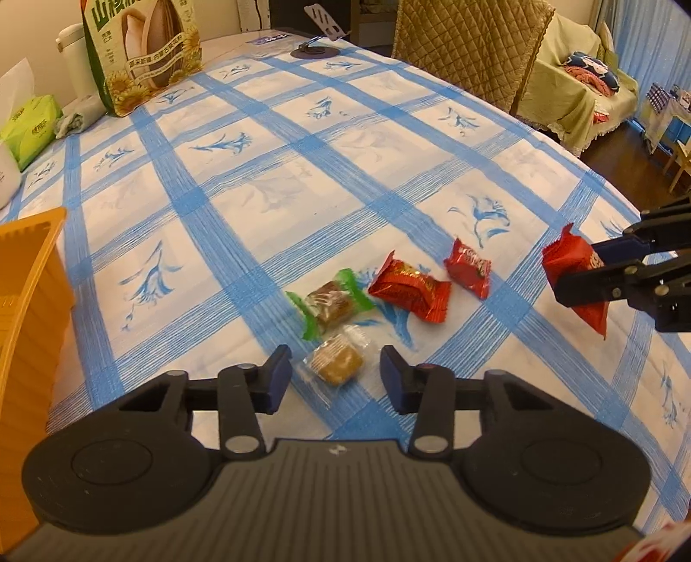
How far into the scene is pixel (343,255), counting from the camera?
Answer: Approximately 210 millimetres.
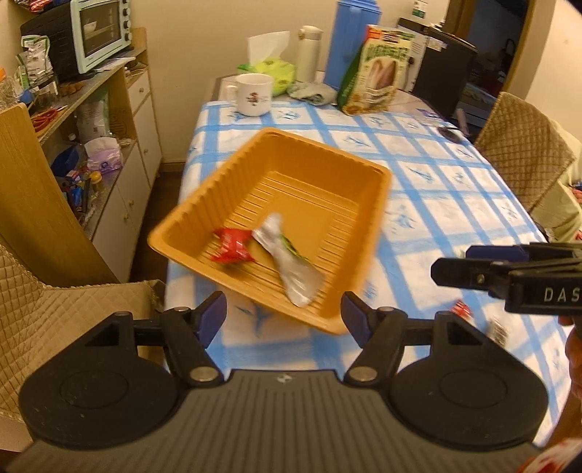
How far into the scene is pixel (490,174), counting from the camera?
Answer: Approximately 563 millimetres.
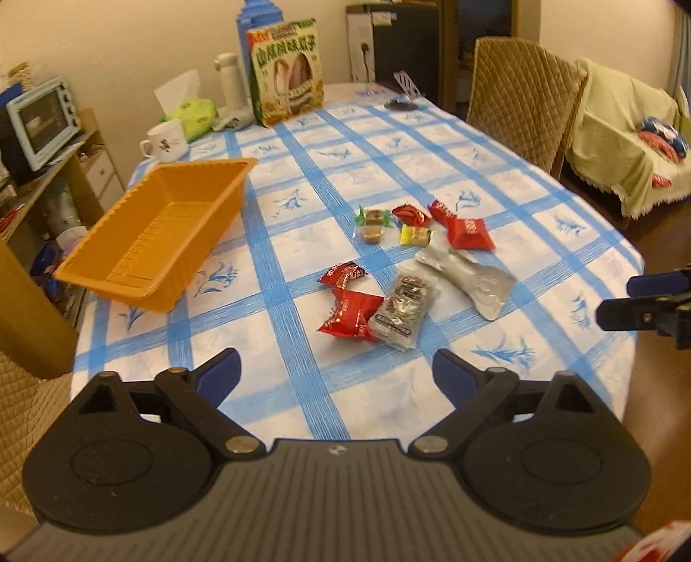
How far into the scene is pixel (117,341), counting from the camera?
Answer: Approximately 309 millimetres.
